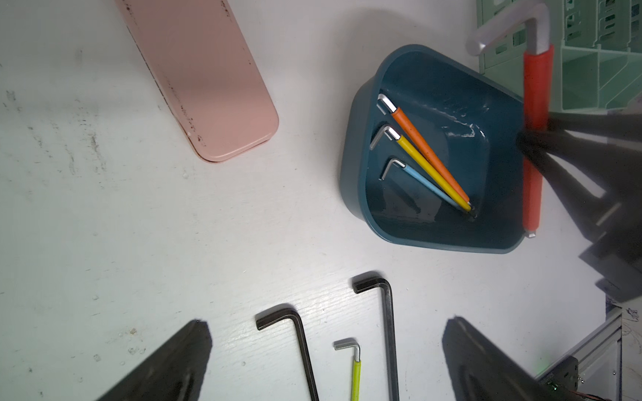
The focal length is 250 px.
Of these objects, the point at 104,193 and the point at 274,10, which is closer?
the point at 104,193

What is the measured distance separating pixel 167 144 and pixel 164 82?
0.156ft

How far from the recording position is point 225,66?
0.188m

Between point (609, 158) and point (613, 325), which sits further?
point (613, 325)

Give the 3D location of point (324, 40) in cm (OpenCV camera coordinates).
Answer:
(0.4, -15.1, 24.3)

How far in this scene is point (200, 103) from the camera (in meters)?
0.184

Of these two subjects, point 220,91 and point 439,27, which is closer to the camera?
point 220,91

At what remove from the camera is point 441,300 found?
13.30 inches

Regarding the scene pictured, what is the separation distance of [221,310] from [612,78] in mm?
563

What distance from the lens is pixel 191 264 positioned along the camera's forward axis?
22.0cm

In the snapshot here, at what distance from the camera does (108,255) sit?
7.79 inches

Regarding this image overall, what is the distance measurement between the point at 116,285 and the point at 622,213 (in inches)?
13.52

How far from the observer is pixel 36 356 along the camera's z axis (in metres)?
0.189

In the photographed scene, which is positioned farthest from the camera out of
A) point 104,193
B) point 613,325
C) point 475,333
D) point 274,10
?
point 613,325

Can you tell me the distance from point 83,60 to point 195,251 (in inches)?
6.07

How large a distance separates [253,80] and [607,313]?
0.870 meters

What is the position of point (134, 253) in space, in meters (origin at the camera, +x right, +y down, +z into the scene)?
(-0.148, 0.039, 0.204)

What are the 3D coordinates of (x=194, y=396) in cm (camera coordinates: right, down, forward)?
(-4.3, 6.2, 8.8)

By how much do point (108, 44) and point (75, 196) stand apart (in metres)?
0.108

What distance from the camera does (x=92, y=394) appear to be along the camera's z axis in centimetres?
20.4

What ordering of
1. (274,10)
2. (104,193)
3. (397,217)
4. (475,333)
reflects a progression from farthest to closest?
(397,217) > (274,10) > (104,193) > (475,333)

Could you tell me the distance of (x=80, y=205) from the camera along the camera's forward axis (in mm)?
188

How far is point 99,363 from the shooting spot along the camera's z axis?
0.203 metres
